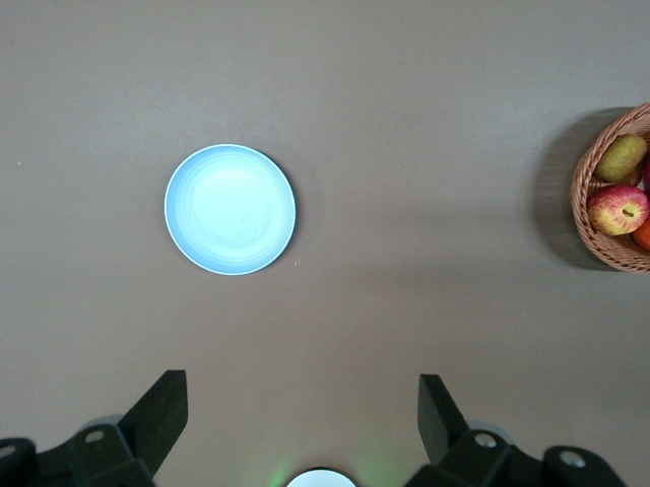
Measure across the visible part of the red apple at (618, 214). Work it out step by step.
Physical span ≈ 7.0 cm
Endpoints: (618, 185), (618, 234)
Apparent span = 234 - 185 = 49 px
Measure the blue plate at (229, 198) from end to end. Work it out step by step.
Physical span ≈ 19.8 cm
Endpoints: (230, 144), (230, 274)
Apparent span = 274 - 144 = 130 px
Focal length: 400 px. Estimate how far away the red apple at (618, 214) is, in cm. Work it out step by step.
Distance from the camera = focal length * physical span / apparent span = 400 * 7.0 / 49 = 57.1 cm
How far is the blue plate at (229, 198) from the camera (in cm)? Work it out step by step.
Distance from the camera = focal length * physical span / apparent span = 400 * 19.8 / 130 = 60.9 cm
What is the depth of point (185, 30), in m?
0.56
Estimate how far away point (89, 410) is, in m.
0.70
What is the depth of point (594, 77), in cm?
57.7
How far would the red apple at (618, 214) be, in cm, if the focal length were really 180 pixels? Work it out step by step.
Distance from the camera = focal length * physical span / apparent span = 180 * 7.0 / 49 = 25.7 cm
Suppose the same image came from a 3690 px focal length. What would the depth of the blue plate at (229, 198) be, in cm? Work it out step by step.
Distance from the camera = focal length * physical span / apparent span = 3690 * 19.8 / 130 = 562.0 cm
